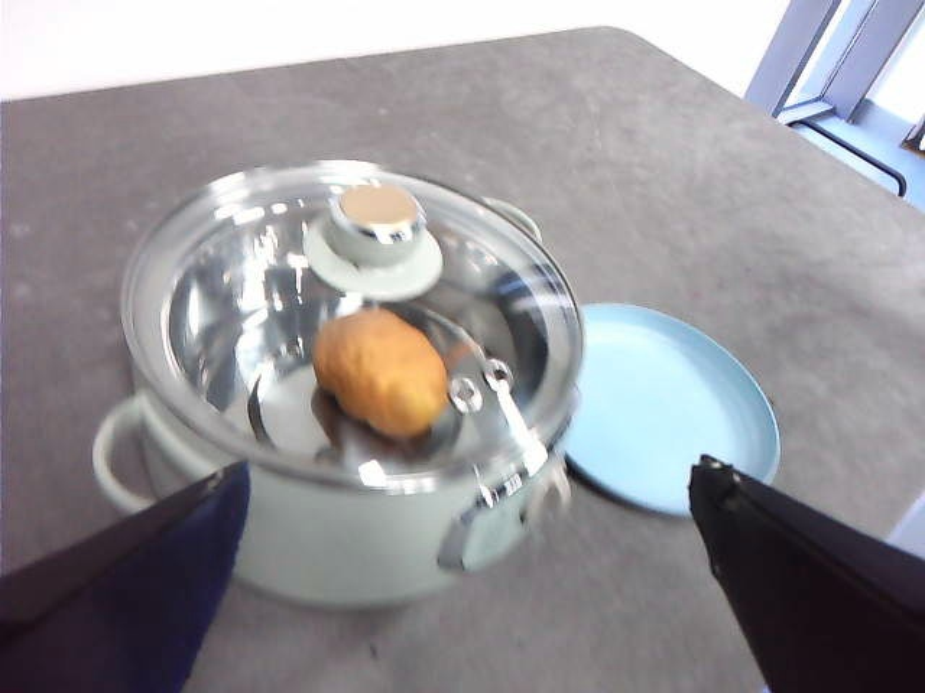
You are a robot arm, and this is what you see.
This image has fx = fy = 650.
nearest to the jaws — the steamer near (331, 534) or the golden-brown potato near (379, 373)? The steamer.
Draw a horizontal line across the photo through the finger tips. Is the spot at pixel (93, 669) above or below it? Below.
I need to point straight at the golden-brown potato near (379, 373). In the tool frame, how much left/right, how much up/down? Left 5.3 cm and down 7.1 cm.
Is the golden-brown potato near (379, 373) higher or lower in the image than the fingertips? Higher.
